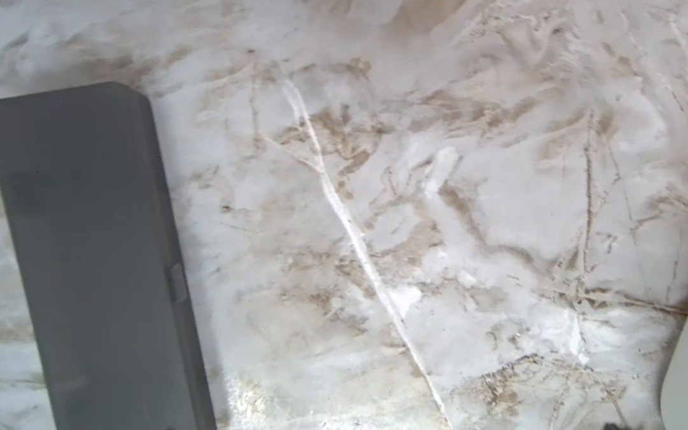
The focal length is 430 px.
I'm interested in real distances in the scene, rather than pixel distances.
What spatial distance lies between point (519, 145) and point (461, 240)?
6.3 centimetres

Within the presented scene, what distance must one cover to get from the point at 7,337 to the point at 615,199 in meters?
0.351

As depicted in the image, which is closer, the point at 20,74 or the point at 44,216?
the point at 44,216

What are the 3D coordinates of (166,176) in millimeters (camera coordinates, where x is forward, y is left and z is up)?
(247, 95, 20)

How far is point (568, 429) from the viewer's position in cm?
25.3

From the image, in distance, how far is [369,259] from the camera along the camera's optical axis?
0.812ft

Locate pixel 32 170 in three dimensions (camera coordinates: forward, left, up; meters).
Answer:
(0.222, 0.146, 0.020)

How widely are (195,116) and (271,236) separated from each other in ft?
0.241

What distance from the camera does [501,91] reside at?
240 mm

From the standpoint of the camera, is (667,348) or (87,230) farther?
(667,348)

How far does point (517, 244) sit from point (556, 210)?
30 millimetres

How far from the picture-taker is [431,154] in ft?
0.797

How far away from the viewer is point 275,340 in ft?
0.826

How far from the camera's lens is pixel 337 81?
24.1 cm

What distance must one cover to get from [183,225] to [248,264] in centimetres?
4.0

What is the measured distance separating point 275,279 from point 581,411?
0.201m

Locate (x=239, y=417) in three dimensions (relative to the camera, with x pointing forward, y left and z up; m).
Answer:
(0.255, 0.058, -0.108)

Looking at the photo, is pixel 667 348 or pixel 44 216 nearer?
pixel 44 216

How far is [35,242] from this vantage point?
0.224 meters

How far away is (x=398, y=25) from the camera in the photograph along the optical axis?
0.783 ft

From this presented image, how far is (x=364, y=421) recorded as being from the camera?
25.4 centimetres
